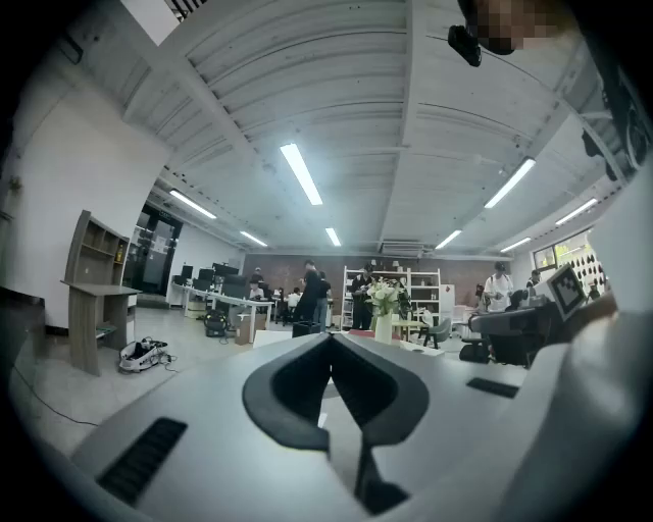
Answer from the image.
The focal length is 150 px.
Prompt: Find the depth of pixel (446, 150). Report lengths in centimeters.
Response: 149.6 cm

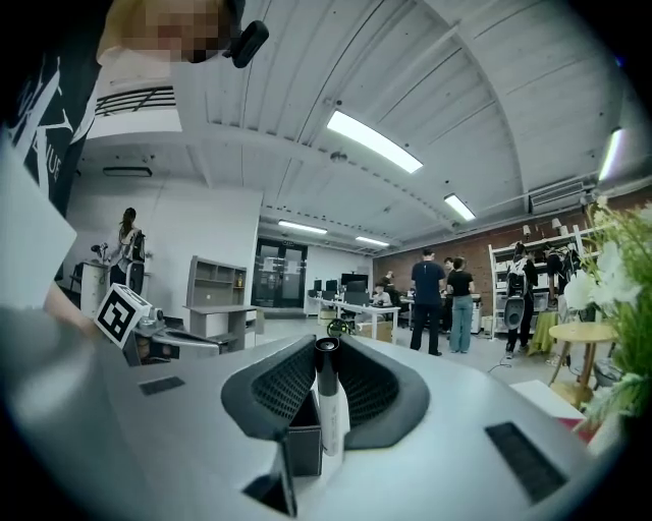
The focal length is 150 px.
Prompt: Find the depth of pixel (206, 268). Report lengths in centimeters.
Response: 173.1 cm

